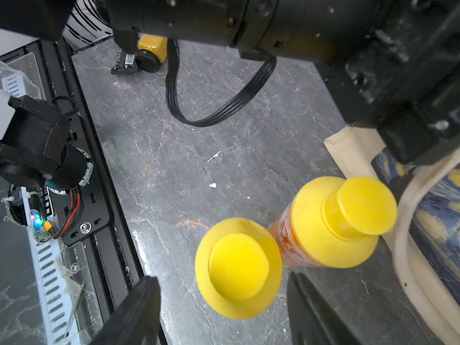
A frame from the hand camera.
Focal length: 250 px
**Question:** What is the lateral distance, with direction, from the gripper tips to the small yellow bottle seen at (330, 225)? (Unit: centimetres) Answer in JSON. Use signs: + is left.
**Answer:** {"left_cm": -5.9}

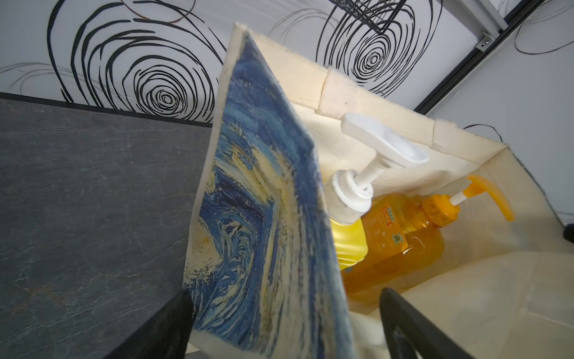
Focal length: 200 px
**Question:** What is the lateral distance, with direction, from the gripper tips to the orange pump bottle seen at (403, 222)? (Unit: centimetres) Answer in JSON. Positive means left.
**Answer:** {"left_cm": -15.5}

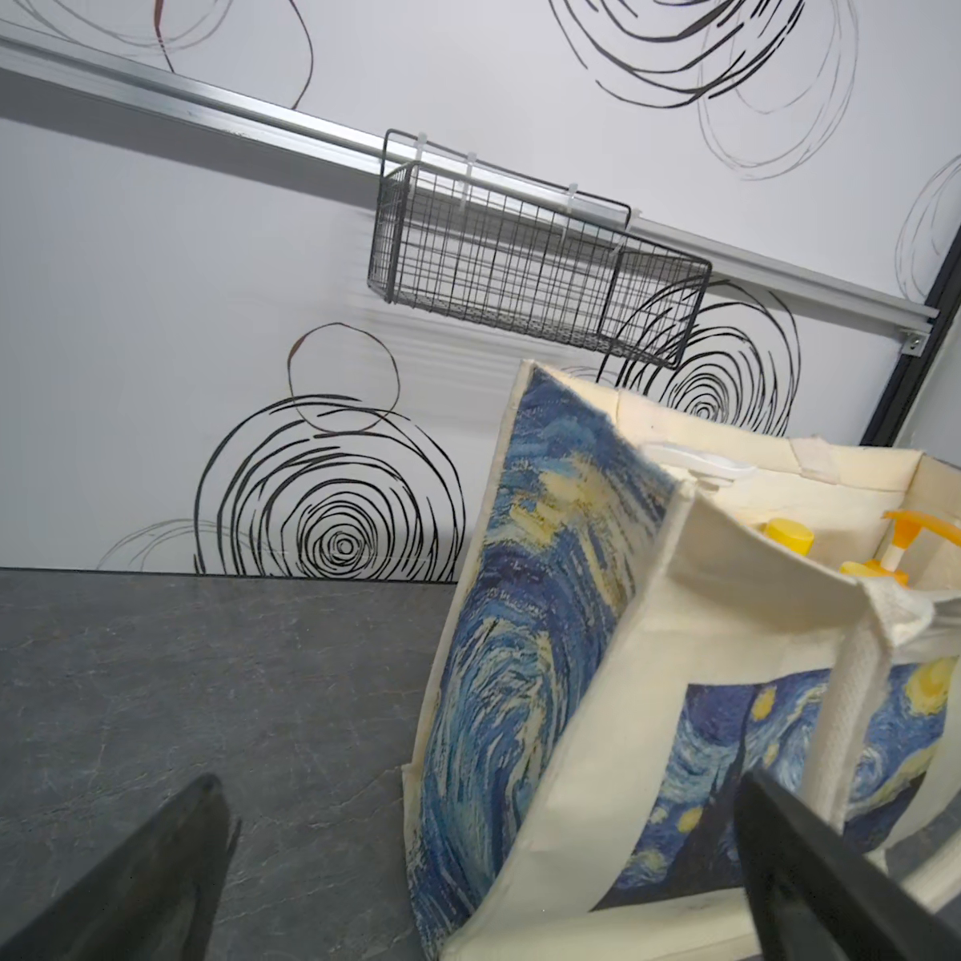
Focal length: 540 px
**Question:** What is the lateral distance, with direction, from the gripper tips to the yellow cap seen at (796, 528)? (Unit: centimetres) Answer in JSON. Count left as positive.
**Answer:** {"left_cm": -21.0}

